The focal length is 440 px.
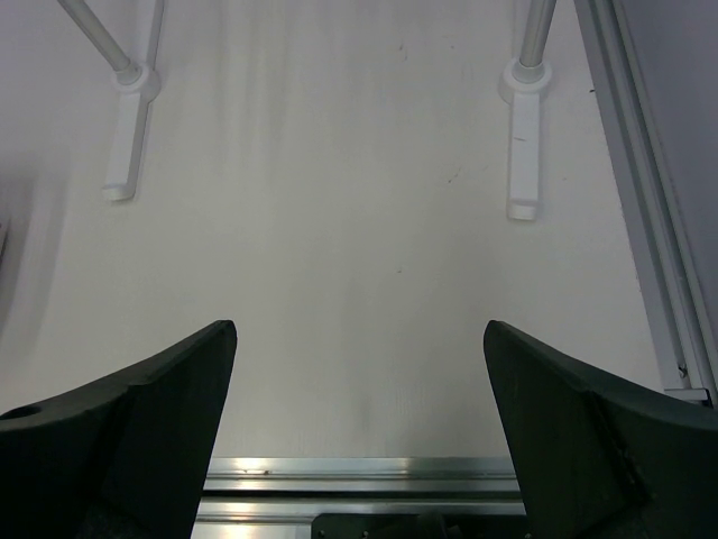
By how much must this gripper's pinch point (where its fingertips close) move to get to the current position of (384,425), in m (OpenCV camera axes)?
(0.022, 0.127, 0.278)

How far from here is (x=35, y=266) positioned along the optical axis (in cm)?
53.7

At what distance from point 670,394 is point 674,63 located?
0.368 metres

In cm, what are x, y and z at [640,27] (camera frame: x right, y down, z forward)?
(35.4, -31.6, 55.6)

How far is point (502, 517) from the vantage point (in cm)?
38.4

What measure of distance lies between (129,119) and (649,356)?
2.173 ft

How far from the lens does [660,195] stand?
484 millimetres

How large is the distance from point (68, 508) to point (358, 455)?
0.382m

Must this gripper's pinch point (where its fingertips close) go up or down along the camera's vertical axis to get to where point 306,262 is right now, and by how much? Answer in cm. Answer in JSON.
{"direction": "up", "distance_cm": 3.3}

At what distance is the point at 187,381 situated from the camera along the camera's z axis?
4.32 inches

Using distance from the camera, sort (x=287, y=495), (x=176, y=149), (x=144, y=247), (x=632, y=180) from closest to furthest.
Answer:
(x=287, y=495) → (x=632, y=180) → (x=144, y=247) → (x=176, y=149)

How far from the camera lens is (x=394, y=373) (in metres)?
0.441

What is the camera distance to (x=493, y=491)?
0.397 m

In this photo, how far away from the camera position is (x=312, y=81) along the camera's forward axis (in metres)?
0.575

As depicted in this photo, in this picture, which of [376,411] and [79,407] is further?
[376,411]

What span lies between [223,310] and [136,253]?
0.461 ft

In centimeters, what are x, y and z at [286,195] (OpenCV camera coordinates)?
(-9.2, -9.3, 52.4)

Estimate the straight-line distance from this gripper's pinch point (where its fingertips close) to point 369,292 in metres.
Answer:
0.323

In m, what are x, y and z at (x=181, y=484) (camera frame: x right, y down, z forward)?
(-0.044, 0.051, 0.106)

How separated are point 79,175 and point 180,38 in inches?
9.69

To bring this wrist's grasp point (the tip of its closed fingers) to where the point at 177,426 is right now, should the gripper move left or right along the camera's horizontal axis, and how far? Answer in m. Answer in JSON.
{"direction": "left", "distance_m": 0.042}

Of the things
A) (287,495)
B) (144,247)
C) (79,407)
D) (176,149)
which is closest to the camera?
(79,407)

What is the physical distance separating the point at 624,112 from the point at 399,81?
0.895 ft

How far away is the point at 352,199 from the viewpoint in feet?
1.677

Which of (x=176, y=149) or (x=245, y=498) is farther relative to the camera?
(x=176, y=149)

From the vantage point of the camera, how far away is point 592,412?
0.081 m

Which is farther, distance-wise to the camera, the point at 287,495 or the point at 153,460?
the point at 287,495
